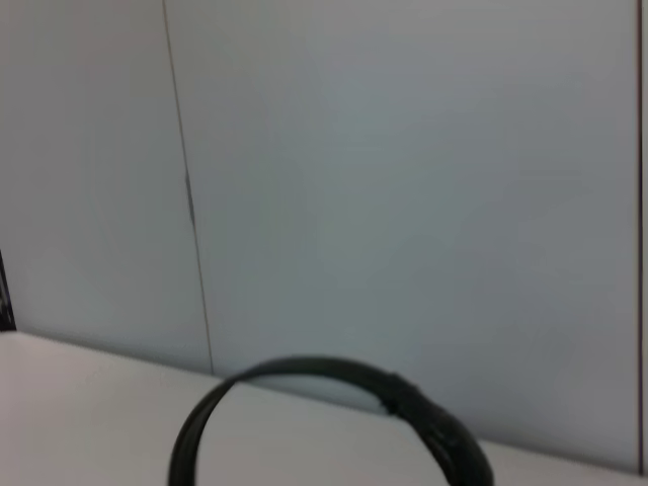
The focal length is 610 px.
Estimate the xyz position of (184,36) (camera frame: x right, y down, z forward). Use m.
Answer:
(-0.134, -0.191, 0.567)

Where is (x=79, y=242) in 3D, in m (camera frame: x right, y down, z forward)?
(-0.299, -0.002, 0.734)

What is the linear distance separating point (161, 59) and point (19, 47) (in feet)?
0.76

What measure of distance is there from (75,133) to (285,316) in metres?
0.33

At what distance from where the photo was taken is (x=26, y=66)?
0.71m

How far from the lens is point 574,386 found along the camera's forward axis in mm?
447

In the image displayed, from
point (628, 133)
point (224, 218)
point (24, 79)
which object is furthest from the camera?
point (24, 79)

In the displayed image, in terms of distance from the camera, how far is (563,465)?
0.45m

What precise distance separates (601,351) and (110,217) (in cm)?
51.7

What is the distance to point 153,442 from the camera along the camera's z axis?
19.66 inches

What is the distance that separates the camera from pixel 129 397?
23.25 inches

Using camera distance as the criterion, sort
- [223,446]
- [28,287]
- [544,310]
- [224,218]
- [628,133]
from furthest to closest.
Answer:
[28,287] → [224,218] → [223,446] → [544,310] → [628,133]

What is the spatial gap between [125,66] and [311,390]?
14.57 inches

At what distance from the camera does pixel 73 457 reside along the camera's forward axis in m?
0.48

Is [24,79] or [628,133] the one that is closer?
[628,133]

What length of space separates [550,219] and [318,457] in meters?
0.25

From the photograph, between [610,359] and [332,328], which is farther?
[332,328]

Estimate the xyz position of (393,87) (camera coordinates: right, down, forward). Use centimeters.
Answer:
(4.7, -11.9, 46.5)

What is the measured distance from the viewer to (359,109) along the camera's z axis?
1.592 ft

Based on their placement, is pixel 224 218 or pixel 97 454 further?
pixel 224 218

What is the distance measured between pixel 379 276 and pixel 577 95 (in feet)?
0.67

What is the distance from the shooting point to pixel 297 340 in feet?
1.90

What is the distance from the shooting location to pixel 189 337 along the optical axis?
0.66 metres
